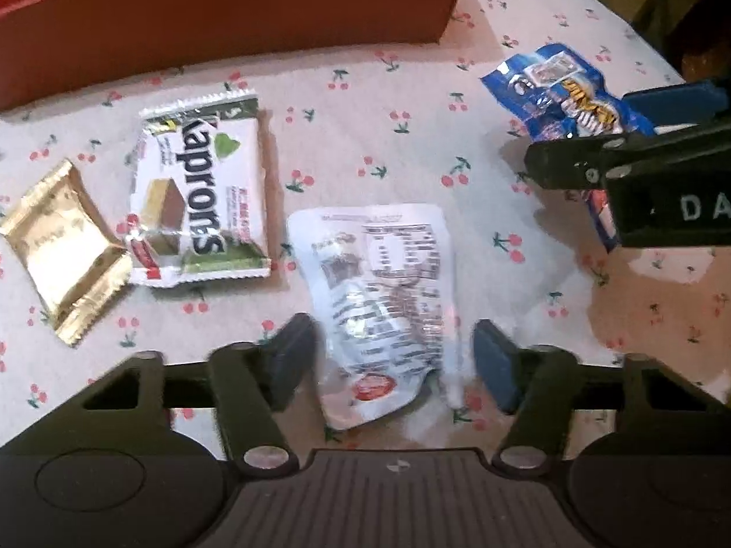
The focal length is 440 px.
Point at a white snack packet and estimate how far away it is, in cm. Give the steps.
Position in the image: (377, 268)
Edges: (363, 207), (401, 407)
Span in pixels = √((401 - 363)² + (407 - 207)²) = 204 px
Physical span ≈ 8.4 cm
Depth = focal length × physical span / span in pixels = 440 × 8.4 / 204 = 18.1 cm
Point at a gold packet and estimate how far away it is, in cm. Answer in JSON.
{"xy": [73, 257], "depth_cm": 14.8}
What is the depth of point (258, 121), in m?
0.181
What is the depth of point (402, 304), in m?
0.169
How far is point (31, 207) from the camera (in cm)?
15.3
